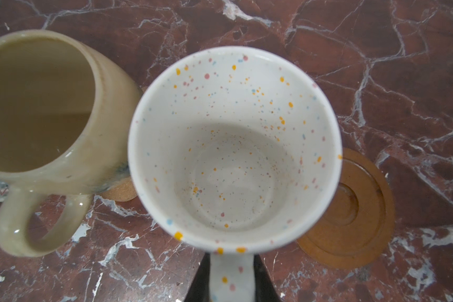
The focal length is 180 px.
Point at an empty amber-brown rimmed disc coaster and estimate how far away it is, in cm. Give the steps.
Location: (359, 215)
Edges: (330, 267), (379, 169)
Size in the image = √((379 − 330)² + (267 − 169)²) = 110 px
True size ≈ 10.4 cm
Distance from the camera = focal length × true size ÷ size in the image = 180 × 10.4 ÷ 110 = 17.0 cm
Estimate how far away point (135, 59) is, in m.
0.215
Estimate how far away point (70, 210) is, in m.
0.143
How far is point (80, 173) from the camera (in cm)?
10.7
